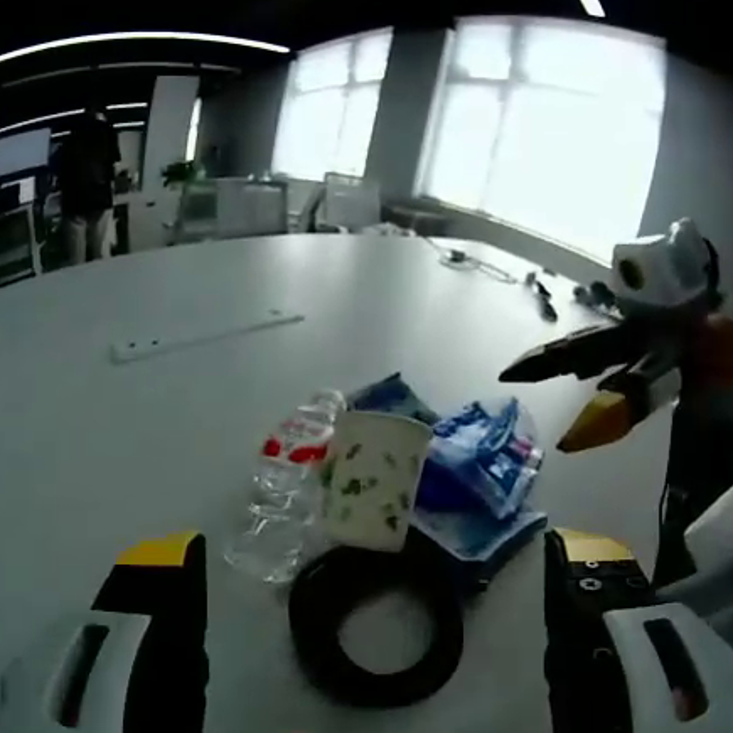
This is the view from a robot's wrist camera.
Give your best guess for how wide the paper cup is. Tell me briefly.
It's about 5.3 centimetres across.
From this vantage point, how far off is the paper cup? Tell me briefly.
Depth: 20.9 centimetres.
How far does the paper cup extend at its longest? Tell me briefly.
8.0 centimetres or so.
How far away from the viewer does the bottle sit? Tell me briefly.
Estimated at 22.0 centimetres.
